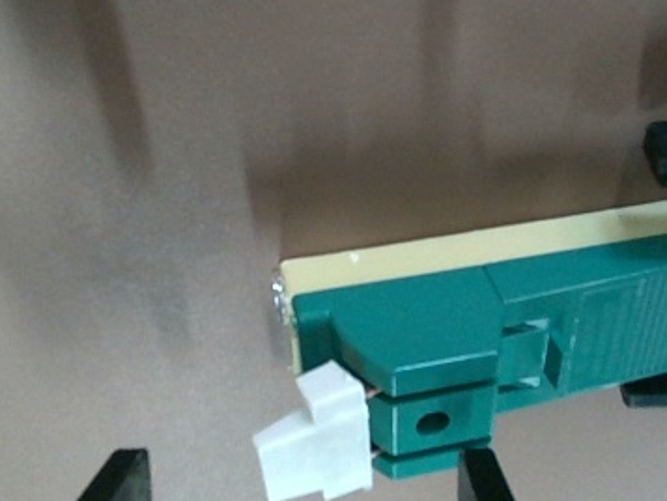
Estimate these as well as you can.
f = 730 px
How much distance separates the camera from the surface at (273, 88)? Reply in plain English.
Seen from the camera, the surface at (273, 88) lies at a depth of 6.6 inches.
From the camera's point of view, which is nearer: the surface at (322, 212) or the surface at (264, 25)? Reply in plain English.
Between the surface at (322, 212) and the surface at (264, 25), the lens is nearest to the surface at (264, 25).
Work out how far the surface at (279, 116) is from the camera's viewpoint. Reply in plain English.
The surface at (279, 116) is at a depth of 6.8 inches.
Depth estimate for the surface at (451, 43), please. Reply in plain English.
Relative to the camera, the surface at (451, 43) sits at a depth of 6.7 inches.
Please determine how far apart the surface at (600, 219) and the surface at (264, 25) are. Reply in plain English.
Measured point to point, the surface at (600, 219) and the surface at (264, 25) are 4.3 inches apart.
